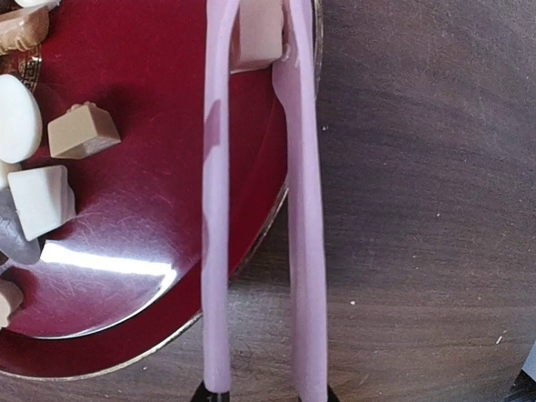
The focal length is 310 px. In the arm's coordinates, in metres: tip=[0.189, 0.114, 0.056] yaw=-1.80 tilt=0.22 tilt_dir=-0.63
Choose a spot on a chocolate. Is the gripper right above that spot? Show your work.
Chocolate: pixel (21, 29)
Where the gripper would land: (253, 309)
Offset right in the picture ≈ -0.091 m
Offset up in the picture ≈ 0.129 m
Picture right, in the arm's axes = (cos(yaw), sin(yaw)) = (cos(-1.80), sin(-1.80)) = (-0.227, -0.974)
Picture up, in the arm's axes = (-sin(yaw), cos(yaw)) = (0.974, -0.227)
Move = offset right × picture right + offset up × picture up = -0.091 × (-0.227, -0.974) + 0.129 × (0.974, -0.227) = (0.146, 0.059) m
Target = tip + move = (0.189, 0.114) + (0.146, 0.059) = (0.335, 0.173) m
Length of the move = √(0.146² + 0.059²) = 0.157 m
Lined up (within 0.02 m)? 0.157 ≥ 0.02, so no
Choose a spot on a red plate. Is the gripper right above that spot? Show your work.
Red plate: pixel (124, 259)
Where the gripper would land: (253, 309)
Offset right in the picture ≈ -0.058 m
Offset up in the picture ≈ 0.029 m
Picture right, in the arm's axes = (cos(yaw), sin(yaw)) = (cos(-1.80), sin(-1.80)) = (-0.227, -0.974)
Picture up, in the arm's axes = (-sin(yaw), cos(yaw)) = (0.974, -0.227)
Move = offset right × picture right + offset up × picture up = -0.058 × (-0.227, -0.974) + 0.029 × (0.974, -0.227) = (0.041, 0.050) m
Target = tip + move = (0.189, 0.114) + (0.041, 0.050) = (0.230, 0.164) m
Length of the move = √(0.041² + 0.050²) = 0.065 m
Lined up (within 0.02 m)? 0.065 ≥ 0.02, so no
